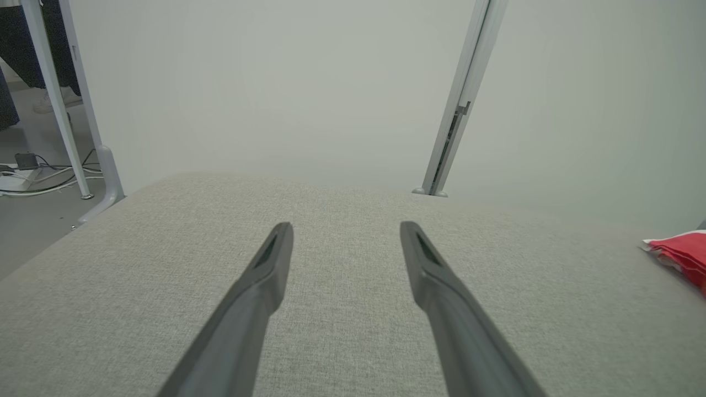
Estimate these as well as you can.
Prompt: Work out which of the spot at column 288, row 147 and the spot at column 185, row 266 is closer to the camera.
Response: the spot at column 185, row 266

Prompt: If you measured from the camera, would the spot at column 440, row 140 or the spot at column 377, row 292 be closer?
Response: the spot at column 377, row 292

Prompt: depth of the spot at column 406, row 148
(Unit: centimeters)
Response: around 78.8 cm

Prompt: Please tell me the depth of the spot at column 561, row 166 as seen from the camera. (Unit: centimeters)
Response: around 79.8 cm

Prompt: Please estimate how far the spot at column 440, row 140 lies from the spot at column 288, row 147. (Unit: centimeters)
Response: around 44.2 cm

